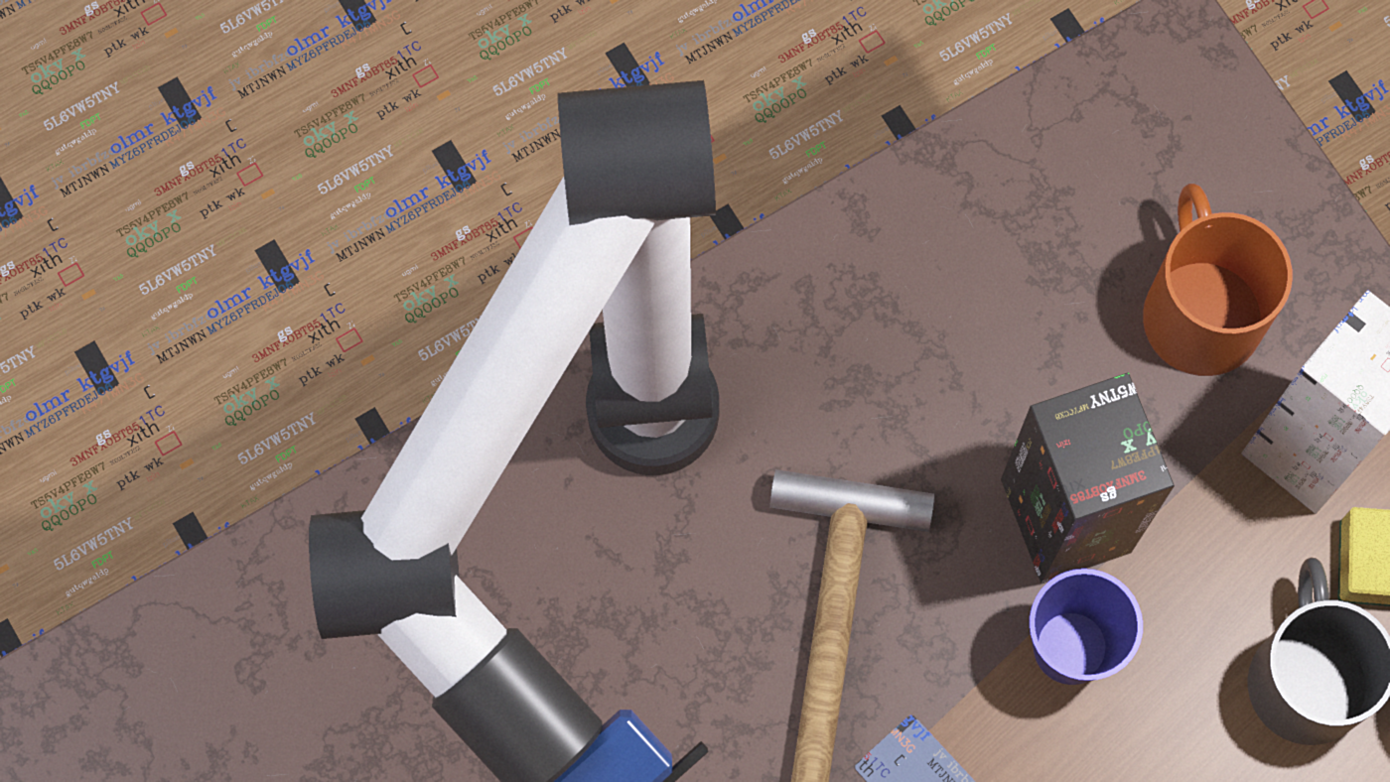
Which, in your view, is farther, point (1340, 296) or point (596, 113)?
point (1340, 296)

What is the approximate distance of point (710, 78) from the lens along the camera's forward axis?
9.479ft

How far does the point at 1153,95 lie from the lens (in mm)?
2110

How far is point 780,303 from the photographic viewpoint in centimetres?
206.9

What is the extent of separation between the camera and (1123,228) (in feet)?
6.835

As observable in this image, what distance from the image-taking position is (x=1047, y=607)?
1.970 m

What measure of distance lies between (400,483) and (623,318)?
0.213 meters

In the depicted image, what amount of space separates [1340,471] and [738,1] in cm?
114.4

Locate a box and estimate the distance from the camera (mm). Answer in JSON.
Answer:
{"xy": [1085, 477], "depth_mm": 1833}

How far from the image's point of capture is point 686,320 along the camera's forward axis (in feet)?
5.855

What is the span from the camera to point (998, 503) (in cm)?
203.0

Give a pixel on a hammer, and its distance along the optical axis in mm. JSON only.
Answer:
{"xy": [838, 592], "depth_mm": 1987}

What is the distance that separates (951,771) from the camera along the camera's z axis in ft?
6.492

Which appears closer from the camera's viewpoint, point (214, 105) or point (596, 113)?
point (596, 113)

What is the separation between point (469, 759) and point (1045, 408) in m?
0.463

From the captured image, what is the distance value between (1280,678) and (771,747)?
0.348 m

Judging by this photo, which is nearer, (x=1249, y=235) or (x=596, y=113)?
(x=596, y=113)

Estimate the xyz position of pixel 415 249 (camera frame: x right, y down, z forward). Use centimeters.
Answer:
(-27.0, -13.7, 284.3)

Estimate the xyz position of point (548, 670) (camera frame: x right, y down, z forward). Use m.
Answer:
(-0.081, 0.154, 1.622)
